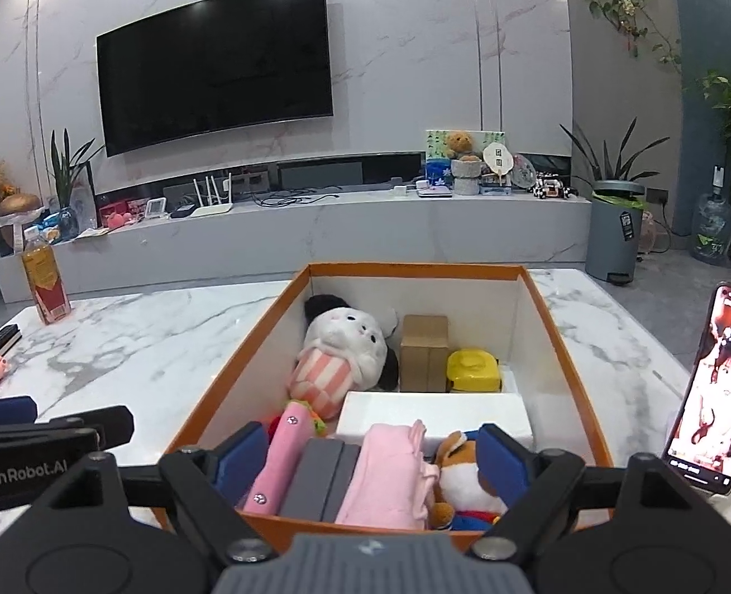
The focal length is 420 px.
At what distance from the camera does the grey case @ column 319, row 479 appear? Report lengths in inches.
8.5

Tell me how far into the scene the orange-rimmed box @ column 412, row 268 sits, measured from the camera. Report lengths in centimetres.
40.3

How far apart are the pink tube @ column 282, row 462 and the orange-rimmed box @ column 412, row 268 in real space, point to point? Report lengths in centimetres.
23.5

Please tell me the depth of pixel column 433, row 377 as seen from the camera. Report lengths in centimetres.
37.9

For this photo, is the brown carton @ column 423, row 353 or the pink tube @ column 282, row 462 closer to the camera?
pink tube

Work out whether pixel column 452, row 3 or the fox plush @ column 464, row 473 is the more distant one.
pixel column 452, row 3

